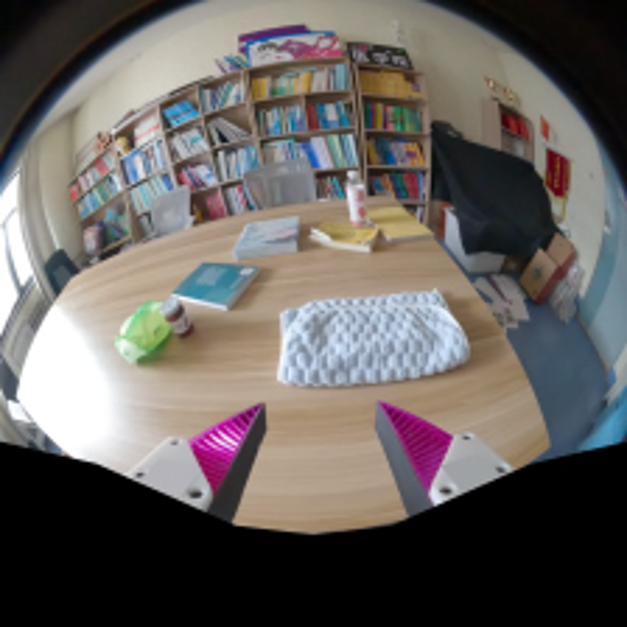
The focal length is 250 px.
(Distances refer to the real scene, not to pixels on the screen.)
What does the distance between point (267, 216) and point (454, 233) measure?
5.418 feet

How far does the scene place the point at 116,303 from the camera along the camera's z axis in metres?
0.739

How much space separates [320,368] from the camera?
0.410 m

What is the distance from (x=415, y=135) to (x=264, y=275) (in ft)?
6.480

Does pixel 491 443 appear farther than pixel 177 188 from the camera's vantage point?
No

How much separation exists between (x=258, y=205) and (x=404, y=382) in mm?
1418

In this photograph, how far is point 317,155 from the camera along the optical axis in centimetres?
169.3

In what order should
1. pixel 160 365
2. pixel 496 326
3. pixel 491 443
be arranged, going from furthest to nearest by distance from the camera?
1. pixel 160 365
2. pixel 496 326
3. pixel 491 443

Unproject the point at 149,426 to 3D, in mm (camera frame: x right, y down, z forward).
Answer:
(-336, 233, 374)

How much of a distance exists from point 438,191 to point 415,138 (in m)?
0.533

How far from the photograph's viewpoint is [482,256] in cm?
160.6

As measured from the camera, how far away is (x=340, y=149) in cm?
164.3

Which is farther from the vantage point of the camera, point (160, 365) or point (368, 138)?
point (368, 138)

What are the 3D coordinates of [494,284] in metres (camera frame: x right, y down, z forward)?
(1.472, -0.236, 1.589)

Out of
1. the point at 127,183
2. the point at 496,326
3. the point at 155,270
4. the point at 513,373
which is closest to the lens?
the point at 513,373

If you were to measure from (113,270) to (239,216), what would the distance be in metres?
0.812

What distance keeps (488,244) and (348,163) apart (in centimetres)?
130.5

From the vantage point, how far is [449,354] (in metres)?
0.384

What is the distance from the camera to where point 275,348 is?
1.627 feet

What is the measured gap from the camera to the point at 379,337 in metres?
0.438

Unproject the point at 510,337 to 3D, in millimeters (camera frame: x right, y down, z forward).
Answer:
(1303, 161, 1215)

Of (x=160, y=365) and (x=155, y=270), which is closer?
(x=160, y=365)

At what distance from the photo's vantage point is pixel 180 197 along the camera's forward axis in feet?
5.607
